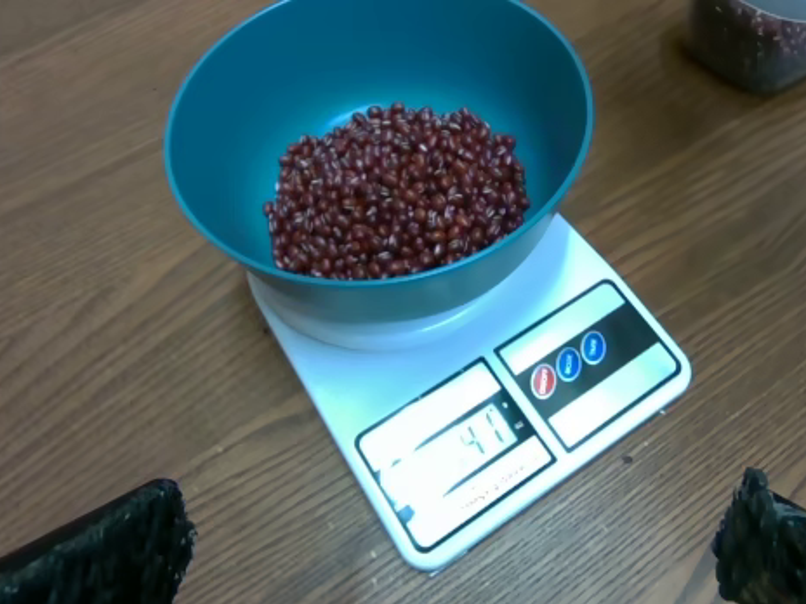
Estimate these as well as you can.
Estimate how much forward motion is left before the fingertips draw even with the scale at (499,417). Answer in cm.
13.0

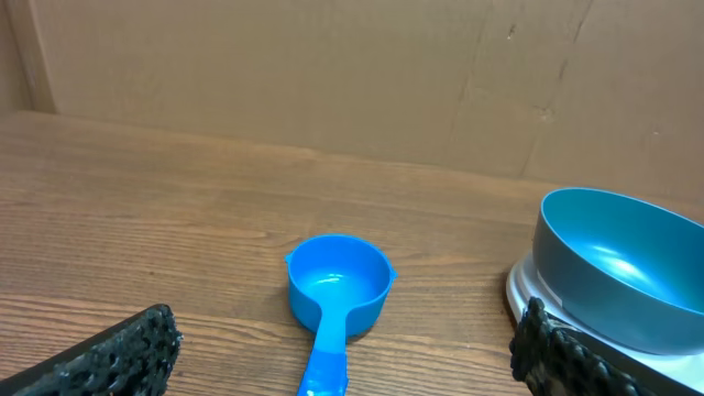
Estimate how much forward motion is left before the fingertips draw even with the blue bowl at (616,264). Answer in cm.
22.6

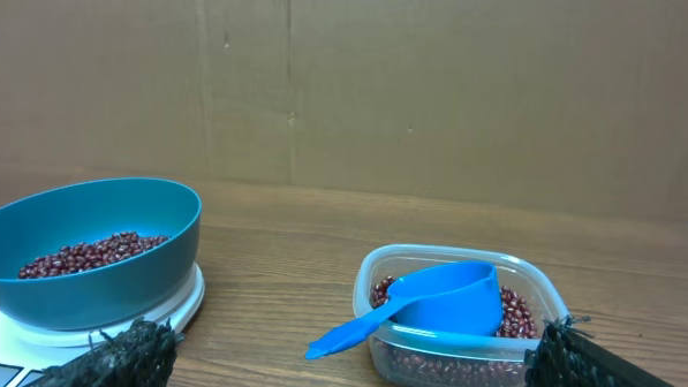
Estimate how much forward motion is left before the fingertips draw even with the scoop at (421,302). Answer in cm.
13.6

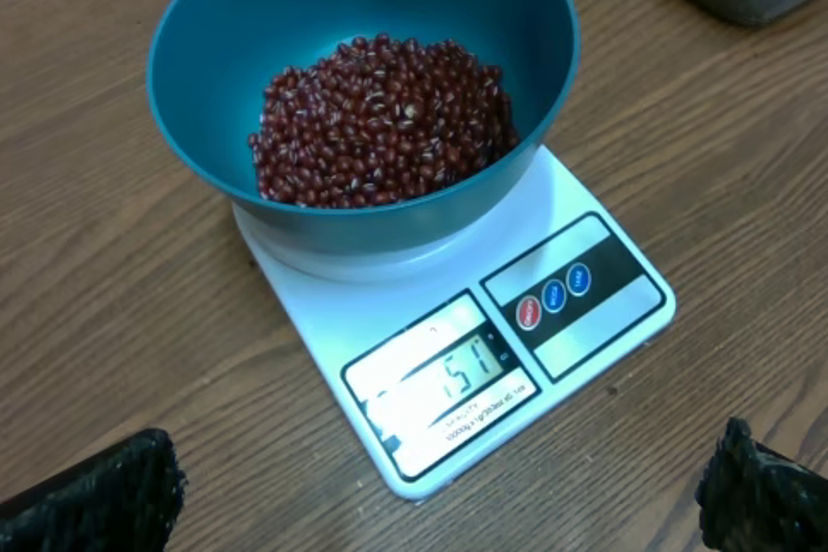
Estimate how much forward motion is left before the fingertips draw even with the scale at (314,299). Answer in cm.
15.0

